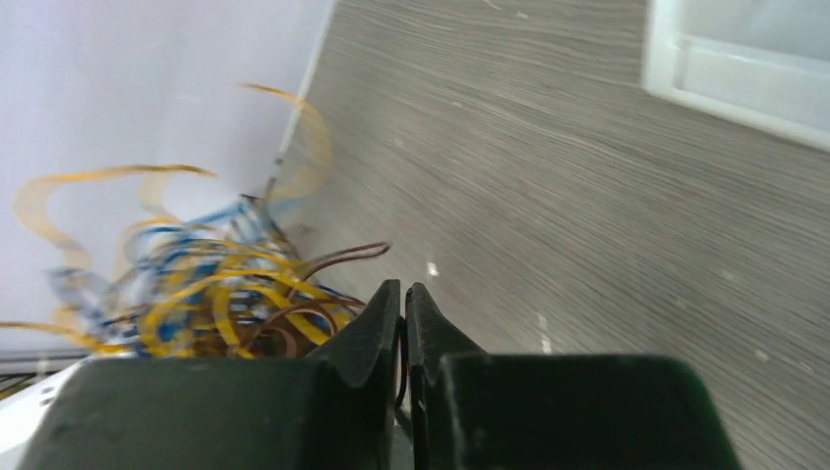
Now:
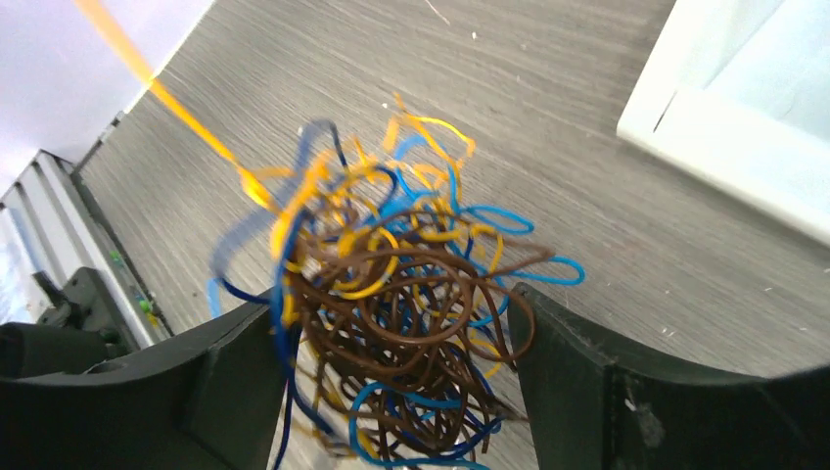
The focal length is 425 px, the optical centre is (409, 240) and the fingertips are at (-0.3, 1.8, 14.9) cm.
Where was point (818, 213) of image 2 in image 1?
out of view
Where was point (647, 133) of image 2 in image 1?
[672, 90]
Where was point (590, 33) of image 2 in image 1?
out of view
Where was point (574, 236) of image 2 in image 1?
[633, 195]
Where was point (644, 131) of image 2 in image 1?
[668, 89]
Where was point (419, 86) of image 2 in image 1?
[481, 79]
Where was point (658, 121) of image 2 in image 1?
[682, 75]
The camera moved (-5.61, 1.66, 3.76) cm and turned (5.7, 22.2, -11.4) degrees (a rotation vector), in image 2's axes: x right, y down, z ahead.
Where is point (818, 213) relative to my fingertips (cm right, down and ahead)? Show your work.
Same point in image 1: out of view, so can't triangulate
Depth ≈ 14.5 cm
Right of the camera ≈ 14.2 cm
Down from the camera ≈ -0.9 cm
Offset = (right, down, depth) − fingertips = (14.2, -0.9, 14.5) − (-0.3, 1.8, 14.9) = (14.5, -2.7, -0.4) cm
Between the fingers? no
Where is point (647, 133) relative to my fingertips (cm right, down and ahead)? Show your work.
Same point in image 1: (672, 90)
Lens distortion: small
Corrected for the turn = (672, 90) rotated by (-5.7, -22.2, 11.4) degrees = (494, 185)
Parallax in x = 494 − 647 = -153 px
Pixels from centre = 494 − 409 = 85 px
Depth = (focal length × move right − pixels from centre × move ahead) / parallax = (425 × (-5.61) − 85 × 3.76) / (-153) = (-2384.25 − 319.6) / (-153) = -2703.85 / (-153) = 17.7 cm
Right of the camera ≈ 10.1 cm
Down from the camera ≈ -4.5 cm
Offset = (right, down, depth) − fingertips = (10.1, -4.5, 17.7) − (-0.3, 1.8, 14.9) = (10.4, -6.3, 2.8) cm
Between the fingers? no
